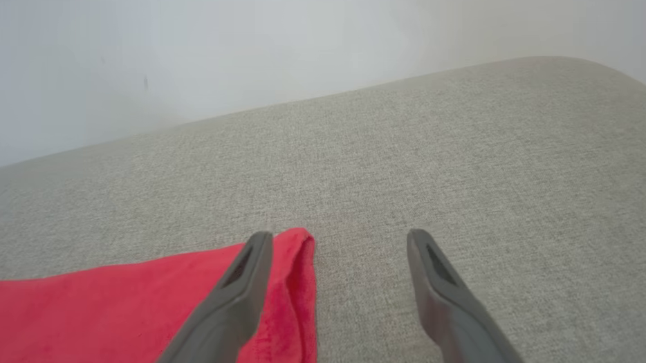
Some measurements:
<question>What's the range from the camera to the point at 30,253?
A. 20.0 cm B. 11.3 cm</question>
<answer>A</answer>
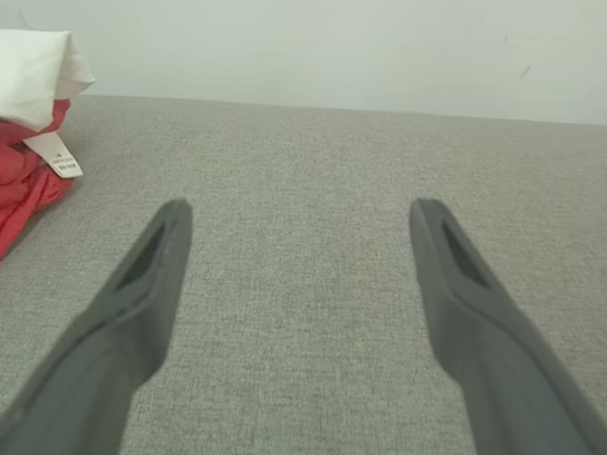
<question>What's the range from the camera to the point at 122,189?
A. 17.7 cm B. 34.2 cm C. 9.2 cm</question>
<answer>B</answer>
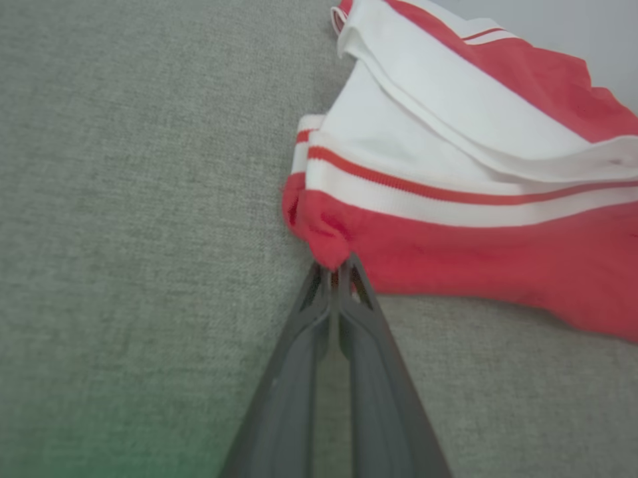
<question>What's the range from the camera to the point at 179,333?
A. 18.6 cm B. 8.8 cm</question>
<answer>B</answer>
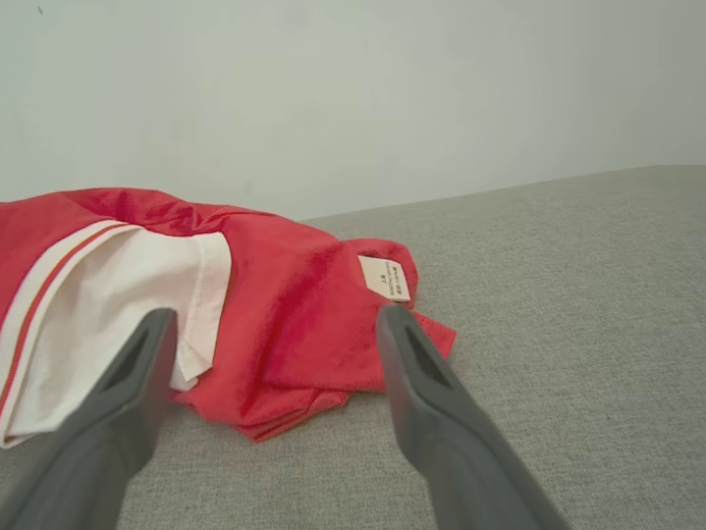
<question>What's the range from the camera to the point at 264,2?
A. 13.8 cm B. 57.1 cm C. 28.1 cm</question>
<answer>B</answer>
